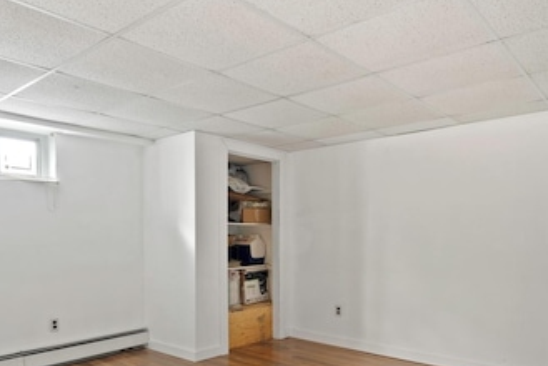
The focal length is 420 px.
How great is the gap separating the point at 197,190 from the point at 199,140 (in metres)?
0.52

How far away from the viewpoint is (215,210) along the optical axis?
4.49 meters

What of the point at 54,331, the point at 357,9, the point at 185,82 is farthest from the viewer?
the point at 54,331

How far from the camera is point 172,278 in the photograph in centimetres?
438

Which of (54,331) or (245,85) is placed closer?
(245,85)

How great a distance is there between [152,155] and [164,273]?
1.35 meters

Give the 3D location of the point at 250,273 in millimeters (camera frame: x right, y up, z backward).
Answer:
(-317, -1170, -5279)

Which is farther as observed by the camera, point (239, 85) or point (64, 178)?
point (64, 178)

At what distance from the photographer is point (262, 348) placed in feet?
15.3

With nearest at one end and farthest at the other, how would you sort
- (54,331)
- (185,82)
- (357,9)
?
(357,9) < (185,82) < (54,331)

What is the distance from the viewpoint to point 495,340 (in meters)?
3.92

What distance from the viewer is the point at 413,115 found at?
396cm

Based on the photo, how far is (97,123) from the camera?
4055mm

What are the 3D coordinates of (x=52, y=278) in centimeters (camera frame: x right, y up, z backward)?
(-217, -94, -386)

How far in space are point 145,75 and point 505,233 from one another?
3361mm

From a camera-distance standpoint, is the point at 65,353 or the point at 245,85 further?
the point at 65,353

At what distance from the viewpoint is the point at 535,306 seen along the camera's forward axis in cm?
379

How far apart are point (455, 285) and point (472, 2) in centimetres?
290

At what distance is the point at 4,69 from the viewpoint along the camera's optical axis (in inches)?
104

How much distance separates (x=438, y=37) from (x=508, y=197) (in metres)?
2.21

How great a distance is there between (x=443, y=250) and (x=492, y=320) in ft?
2.46

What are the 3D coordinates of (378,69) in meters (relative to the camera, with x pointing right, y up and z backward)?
(0.64, 0.70, -2.84)

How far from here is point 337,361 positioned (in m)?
4.22
